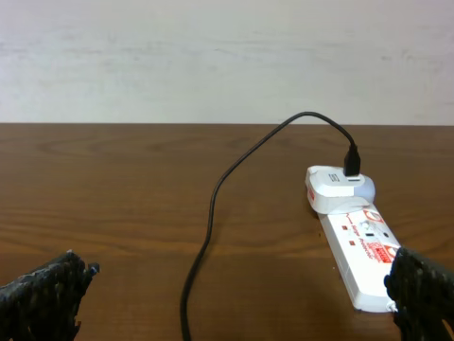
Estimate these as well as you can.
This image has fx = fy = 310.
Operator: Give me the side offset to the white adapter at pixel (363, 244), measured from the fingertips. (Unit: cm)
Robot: 12.9 right
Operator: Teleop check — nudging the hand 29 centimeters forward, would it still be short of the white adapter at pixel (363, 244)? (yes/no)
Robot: No.
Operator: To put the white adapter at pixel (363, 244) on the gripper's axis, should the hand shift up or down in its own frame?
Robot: down
